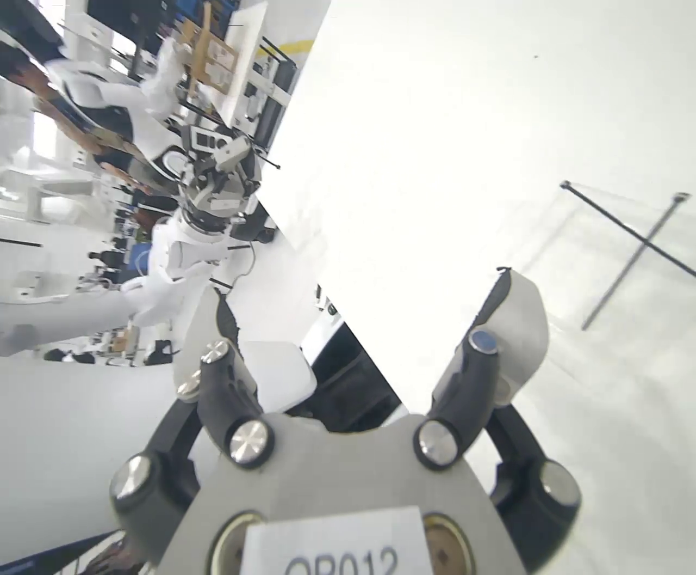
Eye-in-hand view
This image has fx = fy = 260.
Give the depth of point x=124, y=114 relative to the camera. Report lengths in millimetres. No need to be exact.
1261 mm
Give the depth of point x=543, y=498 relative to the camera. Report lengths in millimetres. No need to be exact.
61 mm
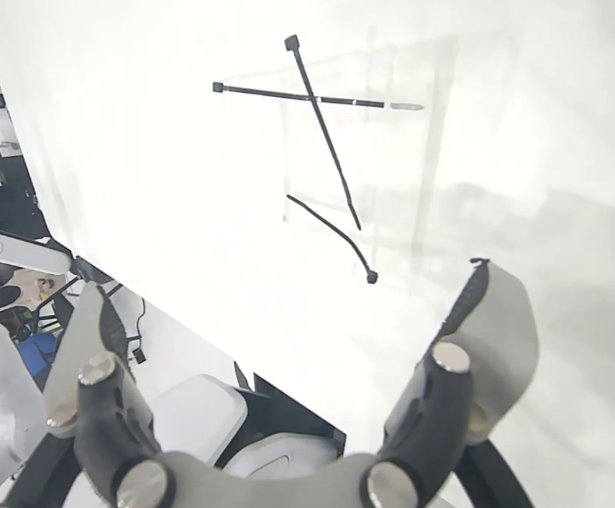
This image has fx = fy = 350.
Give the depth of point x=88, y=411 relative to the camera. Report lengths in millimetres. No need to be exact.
68 mm
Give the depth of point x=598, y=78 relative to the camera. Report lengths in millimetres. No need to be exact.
122 mm
